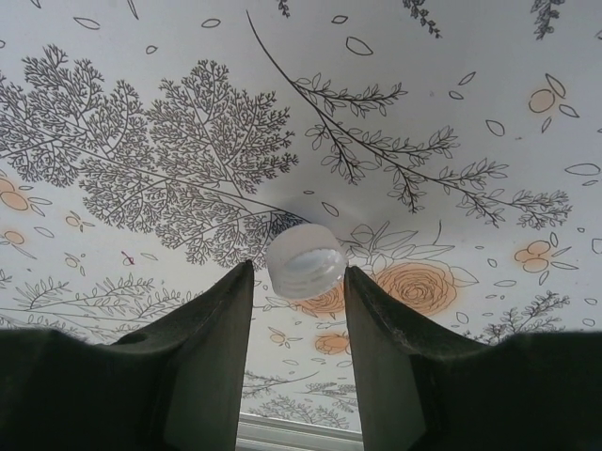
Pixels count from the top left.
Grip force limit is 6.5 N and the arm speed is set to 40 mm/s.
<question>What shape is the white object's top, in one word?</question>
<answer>Round</answer>
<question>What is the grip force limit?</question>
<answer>6.5 N</answer>
<question>Need depth of the small white bottle cap at column 303, row 260 from the camera. In m, please.</question>
<answer>0.140 metres</answer>
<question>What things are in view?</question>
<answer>Two dark gripper fingers, a small white object, a plant-patterned surface</answer>
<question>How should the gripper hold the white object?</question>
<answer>Grip it gently by its sides so it doesn't slip out.</answer>
<question>camera to the surface at column 354, row 57 distance pls
In m, please.</question>
<answer>0.110 metres</answer>
